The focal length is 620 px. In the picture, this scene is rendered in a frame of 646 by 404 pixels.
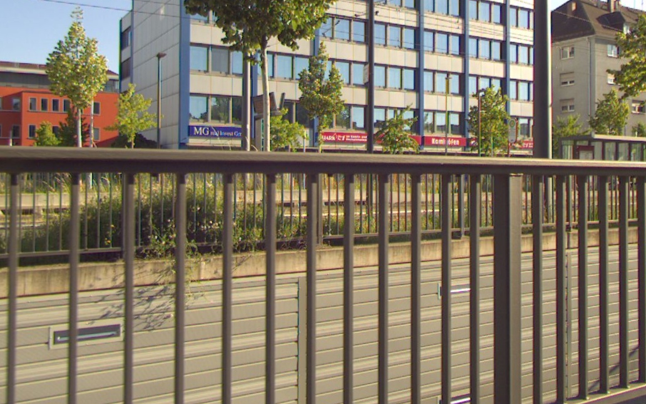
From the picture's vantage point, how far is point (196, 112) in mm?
49590

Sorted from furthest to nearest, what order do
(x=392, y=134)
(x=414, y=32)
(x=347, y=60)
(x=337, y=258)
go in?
(x=414, y=32) → (x=347, y=60) → (x=392, y=134) → (x=337, y=258)

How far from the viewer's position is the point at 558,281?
10.2 meters

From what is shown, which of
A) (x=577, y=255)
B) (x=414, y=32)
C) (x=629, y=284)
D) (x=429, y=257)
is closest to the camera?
(x=429, y=257)

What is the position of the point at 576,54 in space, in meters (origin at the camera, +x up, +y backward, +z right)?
(14.98, -65.08, 26.79)

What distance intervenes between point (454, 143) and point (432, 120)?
313cm

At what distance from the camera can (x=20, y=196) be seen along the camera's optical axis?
16.3 m

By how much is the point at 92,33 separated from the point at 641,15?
1657cm

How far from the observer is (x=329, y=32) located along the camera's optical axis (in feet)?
155

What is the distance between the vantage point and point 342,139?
4811 centimetres

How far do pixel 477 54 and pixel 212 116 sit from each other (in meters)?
26.3

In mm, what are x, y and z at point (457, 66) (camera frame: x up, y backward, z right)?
(11498, -54033, 11845)

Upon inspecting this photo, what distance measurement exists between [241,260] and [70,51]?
16.0 metres

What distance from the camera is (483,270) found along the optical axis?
9319mm

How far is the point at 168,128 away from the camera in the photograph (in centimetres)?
4281

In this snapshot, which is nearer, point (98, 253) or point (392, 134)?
point (98, 253)

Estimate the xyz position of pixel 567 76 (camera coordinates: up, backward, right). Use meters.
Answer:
(13.51, -69.08, 27.36)

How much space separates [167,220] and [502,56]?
54.7m

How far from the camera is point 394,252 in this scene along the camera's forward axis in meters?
8.31

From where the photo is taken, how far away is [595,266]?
10.7 meters

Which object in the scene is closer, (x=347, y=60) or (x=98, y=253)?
(x=98, y=253)

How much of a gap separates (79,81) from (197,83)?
2213 cm

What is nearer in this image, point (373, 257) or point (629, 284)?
point (373, 257)
